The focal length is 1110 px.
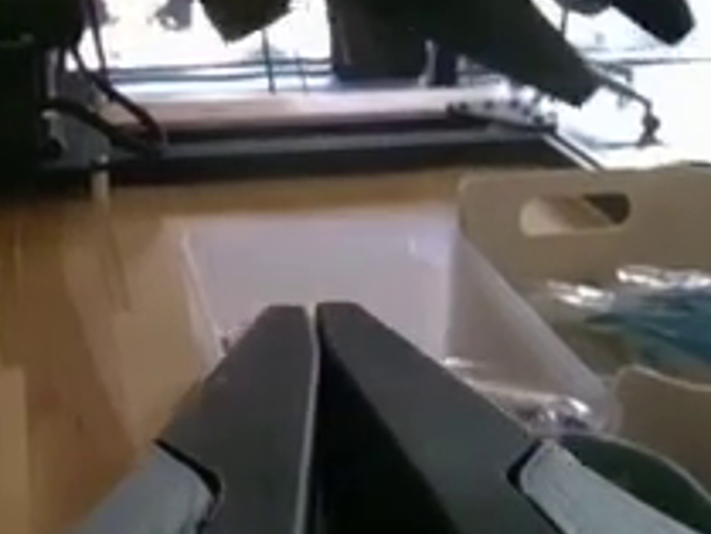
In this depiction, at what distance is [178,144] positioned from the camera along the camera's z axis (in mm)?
751

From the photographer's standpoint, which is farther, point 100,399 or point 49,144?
point 49,144

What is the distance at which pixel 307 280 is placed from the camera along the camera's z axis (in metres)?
0.505

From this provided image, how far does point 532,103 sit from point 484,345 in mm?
410

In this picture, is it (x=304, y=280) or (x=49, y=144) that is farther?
(x=49, y=144)

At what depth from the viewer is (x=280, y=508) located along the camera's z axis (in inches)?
2.61

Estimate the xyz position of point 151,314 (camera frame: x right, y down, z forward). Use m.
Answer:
(-0.104, 0.024, 0.551)

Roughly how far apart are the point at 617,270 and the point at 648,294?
0.251 feet

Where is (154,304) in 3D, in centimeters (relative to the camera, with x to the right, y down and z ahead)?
(-10.4, 1.9, 56.2)

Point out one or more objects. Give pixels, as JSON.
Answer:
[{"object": "clear bin", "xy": [345, 273]}]

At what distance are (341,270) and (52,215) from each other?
0.750ft

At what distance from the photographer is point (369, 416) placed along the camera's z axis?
0.273 feet

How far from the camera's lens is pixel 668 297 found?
0.462 m

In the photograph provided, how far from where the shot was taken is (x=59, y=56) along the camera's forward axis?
26.58 inches

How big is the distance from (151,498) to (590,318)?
43.4 centimetres

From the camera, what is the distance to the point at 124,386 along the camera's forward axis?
0.491 metres

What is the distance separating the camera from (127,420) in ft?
1.531
